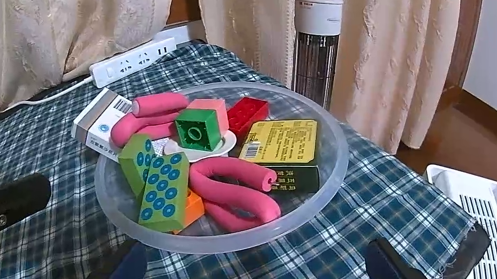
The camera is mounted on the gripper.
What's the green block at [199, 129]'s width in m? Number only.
0.040

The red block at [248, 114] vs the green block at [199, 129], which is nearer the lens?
green block

